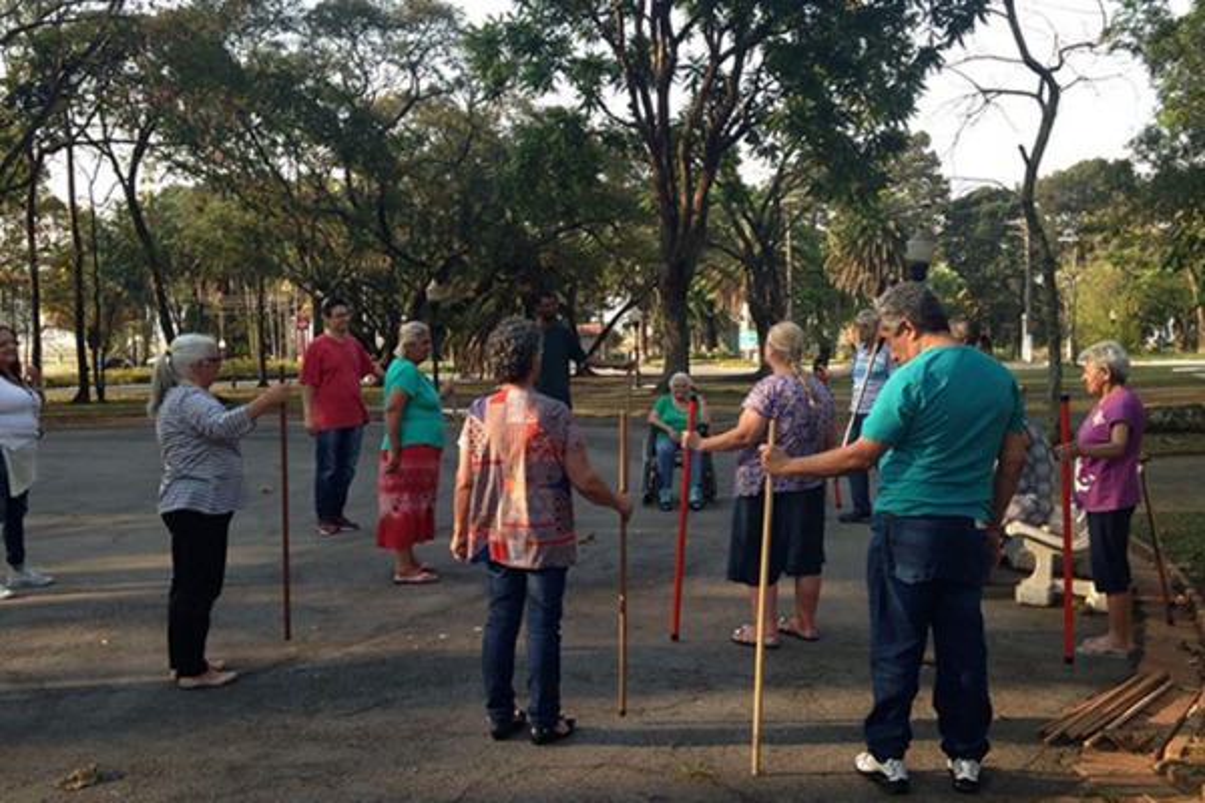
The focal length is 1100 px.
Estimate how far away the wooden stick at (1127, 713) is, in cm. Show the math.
Opposite edges: (1084, 747), (1173, 681)
Physical size ≈ 48.1 cm
Size in the image = √((1173 − 1084)² + (747 − 681)²) = 111 px
Distance from the camera = focal length × physical size / size in the image = 1100 × 48.1 / 111 = 476.7 cm
